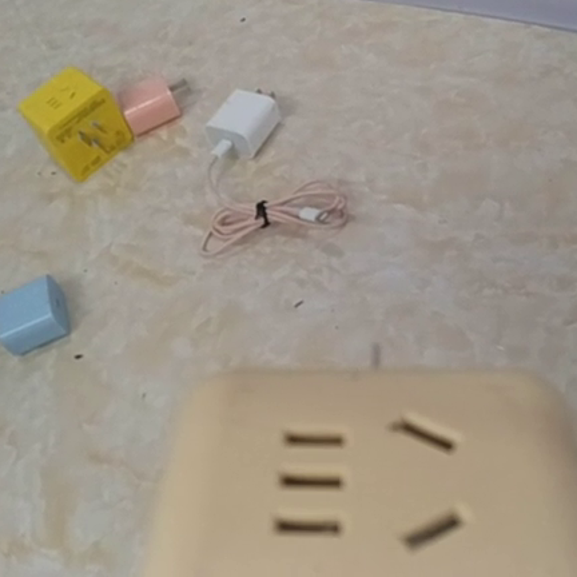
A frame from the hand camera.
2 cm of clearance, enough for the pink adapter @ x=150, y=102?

No.

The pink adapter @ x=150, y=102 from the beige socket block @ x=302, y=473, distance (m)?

Estimated: 0.50 m.

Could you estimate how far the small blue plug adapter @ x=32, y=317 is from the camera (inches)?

16 in or so.

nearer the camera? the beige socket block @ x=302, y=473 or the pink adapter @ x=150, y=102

The beige socket block, by the look of it.

